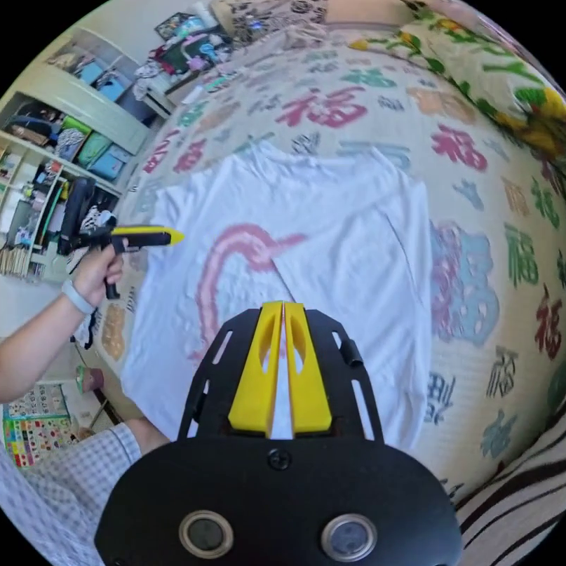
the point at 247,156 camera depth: 34 centimeters
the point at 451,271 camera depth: 19 centimeters
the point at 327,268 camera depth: 24 centimeters
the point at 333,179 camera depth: 27 centimeters
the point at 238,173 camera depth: 33 centimeters
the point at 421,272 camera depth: 20 centimeters
